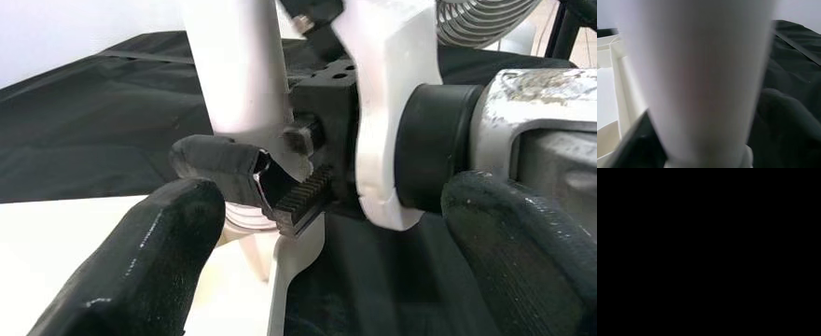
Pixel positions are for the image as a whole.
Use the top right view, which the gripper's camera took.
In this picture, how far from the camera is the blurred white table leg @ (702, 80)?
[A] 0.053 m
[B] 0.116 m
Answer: [A]
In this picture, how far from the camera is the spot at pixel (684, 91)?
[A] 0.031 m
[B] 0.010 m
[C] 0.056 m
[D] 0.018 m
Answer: [C]
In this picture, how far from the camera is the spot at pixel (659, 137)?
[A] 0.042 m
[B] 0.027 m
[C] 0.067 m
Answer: [C]
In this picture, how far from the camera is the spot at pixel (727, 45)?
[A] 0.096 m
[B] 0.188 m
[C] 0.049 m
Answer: [C]
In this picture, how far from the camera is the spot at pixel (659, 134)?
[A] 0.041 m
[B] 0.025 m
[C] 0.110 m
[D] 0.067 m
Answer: [D]
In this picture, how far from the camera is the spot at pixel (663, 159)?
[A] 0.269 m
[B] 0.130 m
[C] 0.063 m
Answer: [C]
